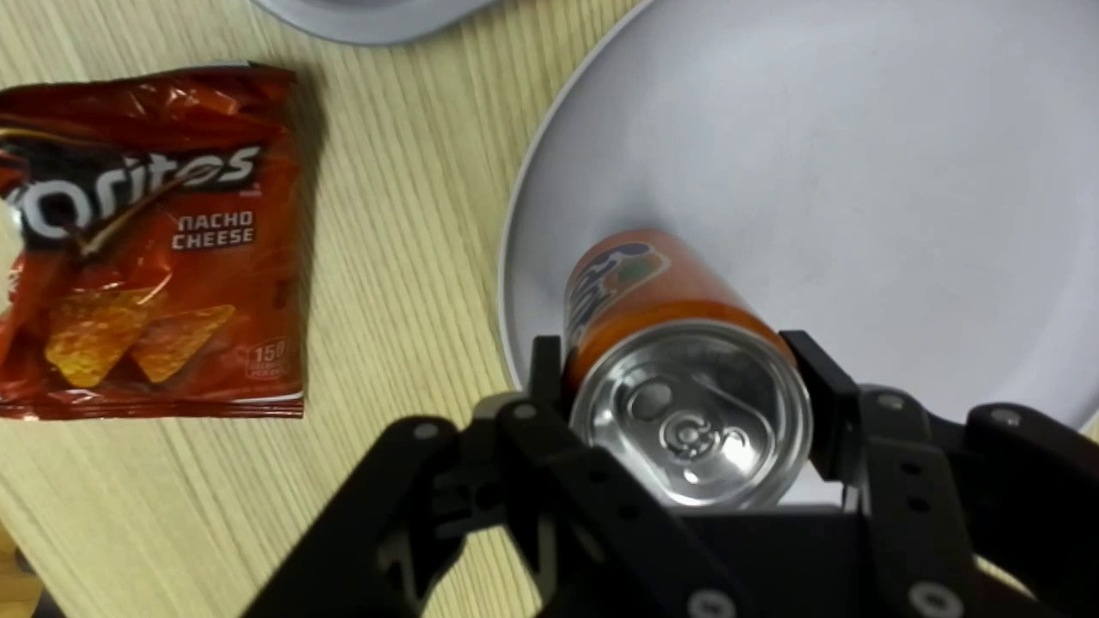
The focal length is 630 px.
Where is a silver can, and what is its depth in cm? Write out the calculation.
Location: (692, 396)
Edge pixels: (616, 344), (792, 481)
Size in pixels = sqrt((792 - 616)^2 + (481 - 344)^2) = 223 px
Physical size: about 4.9 cm
Depth = focal length * physical size / size in pixels = 630 * 4.9 / 223 = 13.8 cm
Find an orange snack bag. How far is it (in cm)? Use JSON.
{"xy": [150, 324], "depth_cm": 21.1}
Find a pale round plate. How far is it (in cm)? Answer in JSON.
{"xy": [853, 138], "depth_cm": 23.5}
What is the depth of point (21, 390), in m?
0.209
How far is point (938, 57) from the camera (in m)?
0.224
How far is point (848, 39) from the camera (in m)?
0.222
